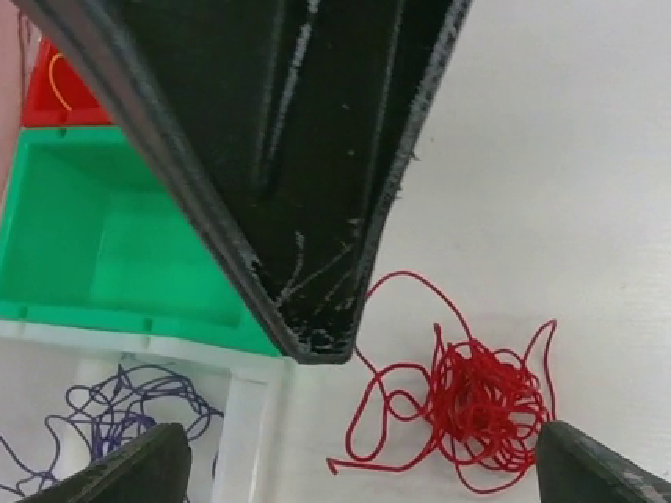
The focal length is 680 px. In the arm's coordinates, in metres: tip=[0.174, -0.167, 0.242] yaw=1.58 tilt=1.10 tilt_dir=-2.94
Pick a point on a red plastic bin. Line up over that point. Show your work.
Red plastic bin: pixel (61, 99)
Going straight down, the gripper lands at: (519, 459)
Error right in the picture ≈ -0.264 m
Error up in the picture ≈ 0.228 m
Picture right, in the arm's axes = (cos(yaw), sin(yaw)) = (cos(1.58), sin(1.58)) = (-0.009, 1.000)
Picture up, in the arm's axes = (-sin(yaw), cos(yaw)) = (-1.000, -0.009)
Move = error right × picture right + error up × picture up = -0.264 × (-0.009, 1.000) + 0.228 × (-1.000, -0.009) = (-0.226, -0.266) m
Goal = tip + move = (0.174, -0.167) + (-0.226, -0.266) = (-0.052, -0.433) m
Distance to move = √((-0.226)² + (-0.266)²) = 0.349 m
Already lined up (within 0.02 m)? 0.349 ≥ 0.02, so no
